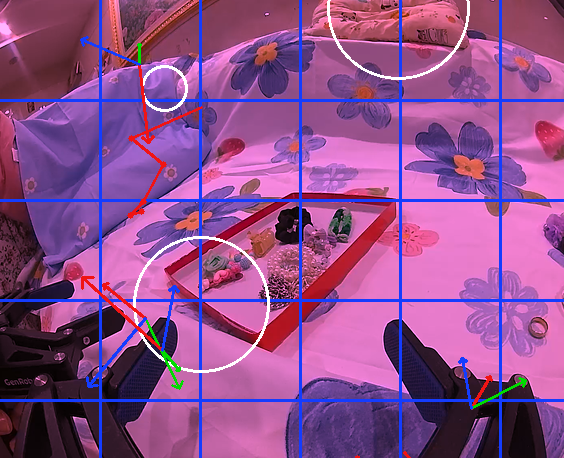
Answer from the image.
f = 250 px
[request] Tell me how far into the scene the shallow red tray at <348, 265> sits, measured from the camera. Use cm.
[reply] 26.0cm.
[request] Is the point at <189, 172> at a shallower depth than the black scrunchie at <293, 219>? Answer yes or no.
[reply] No.
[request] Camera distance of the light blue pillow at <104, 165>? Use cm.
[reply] 65.5cm.
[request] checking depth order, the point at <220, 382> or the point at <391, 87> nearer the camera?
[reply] The point at <220, 382>.
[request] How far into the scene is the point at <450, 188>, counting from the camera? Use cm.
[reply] 36.7cm.
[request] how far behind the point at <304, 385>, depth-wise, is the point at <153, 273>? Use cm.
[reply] 22.2cm.
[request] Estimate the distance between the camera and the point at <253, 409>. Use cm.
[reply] 12.4cm.
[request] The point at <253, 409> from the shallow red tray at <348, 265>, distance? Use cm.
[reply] 17.8cm.
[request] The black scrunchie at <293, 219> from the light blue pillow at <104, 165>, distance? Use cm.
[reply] 69.2cm.
